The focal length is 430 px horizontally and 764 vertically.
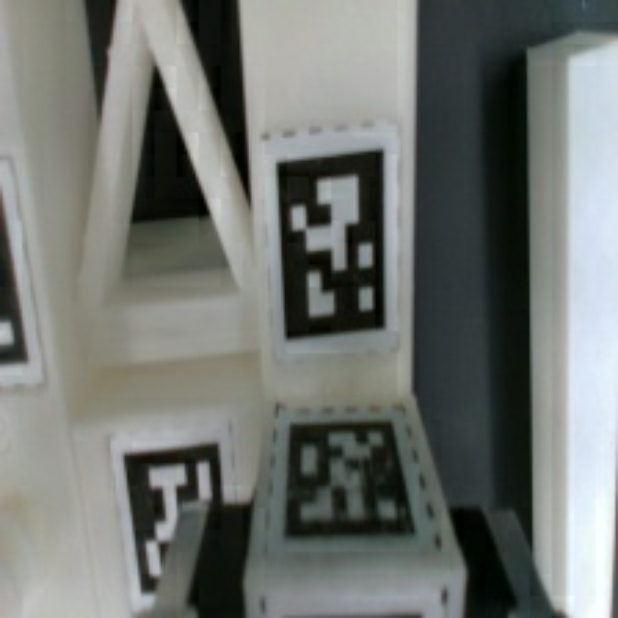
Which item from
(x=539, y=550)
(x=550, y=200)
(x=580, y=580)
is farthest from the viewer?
(x=539, y=550)

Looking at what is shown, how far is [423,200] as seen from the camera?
0.604 feet

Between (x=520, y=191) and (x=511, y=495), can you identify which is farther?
(x=511, y=495)

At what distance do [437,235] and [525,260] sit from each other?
0.040 metres

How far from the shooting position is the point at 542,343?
0.186 meters

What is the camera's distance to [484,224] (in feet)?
0.613

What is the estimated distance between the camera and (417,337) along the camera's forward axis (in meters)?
0.197

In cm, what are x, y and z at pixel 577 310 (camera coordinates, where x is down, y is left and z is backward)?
(0.1, -9.8, -16.3)

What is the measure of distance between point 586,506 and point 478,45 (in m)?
0.115

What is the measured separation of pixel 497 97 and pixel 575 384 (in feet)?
0.230

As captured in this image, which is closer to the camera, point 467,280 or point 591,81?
point 591,81

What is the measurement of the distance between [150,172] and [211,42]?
39mm

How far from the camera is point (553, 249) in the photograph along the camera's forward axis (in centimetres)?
16.8

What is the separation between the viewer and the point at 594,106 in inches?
5.84

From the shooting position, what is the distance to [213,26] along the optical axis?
0.168 m

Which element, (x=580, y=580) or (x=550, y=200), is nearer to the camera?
(x=550, y=200)

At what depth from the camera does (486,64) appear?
17.4cm

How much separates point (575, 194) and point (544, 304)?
0.113 feet

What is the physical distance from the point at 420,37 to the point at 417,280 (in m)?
0.057

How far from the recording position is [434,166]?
181mm

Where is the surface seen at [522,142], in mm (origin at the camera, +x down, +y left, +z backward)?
(-38, -86, -180)

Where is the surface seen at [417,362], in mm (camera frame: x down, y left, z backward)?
(15, -48, -199)

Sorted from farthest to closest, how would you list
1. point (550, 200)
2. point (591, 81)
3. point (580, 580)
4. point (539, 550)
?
1. point (539, 550)
2. point (580, 580)
3. point (550, 200)
4. point (591, 81)
